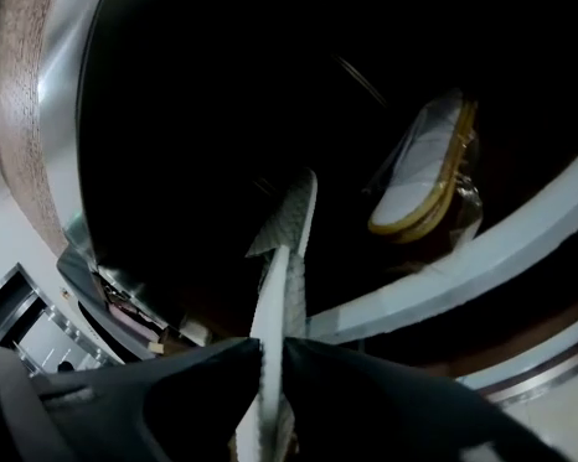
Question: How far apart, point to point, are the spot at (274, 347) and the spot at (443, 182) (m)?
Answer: The distance is about 0.156m.

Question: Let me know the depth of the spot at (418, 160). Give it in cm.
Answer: 15.2cm.

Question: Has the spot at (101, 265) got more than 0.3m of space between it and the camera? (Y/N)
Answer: N

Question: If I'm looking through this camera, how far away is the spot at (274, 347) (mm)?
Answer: 94mm or so.

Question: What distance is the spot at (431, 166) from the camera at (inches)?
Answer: Roughly 5.3in.

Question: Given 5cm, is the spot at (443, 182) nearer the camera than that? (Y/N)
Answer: N

